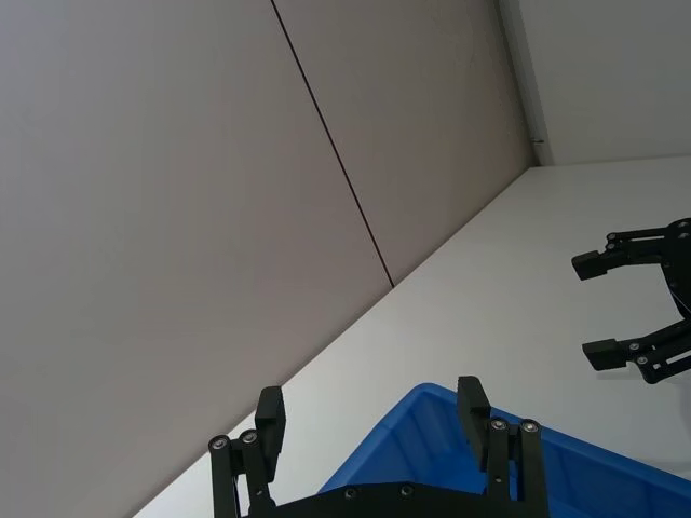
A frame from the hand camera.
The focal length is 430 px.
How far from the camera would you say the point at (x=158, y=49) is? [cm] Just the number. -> 43.2
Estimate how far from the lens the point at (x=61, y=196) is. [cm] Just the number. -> 39.3
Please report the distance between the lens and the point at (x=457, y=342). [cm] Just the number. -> 49.0
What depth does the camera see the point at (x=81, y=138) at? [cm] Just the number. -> 39.8
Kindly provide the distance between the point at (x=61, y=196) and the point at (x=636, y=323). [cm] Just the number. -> 56.3
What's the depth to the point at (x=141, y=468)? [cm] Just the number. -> 45.3
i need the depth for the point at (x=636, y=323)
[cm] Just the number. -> 41.3
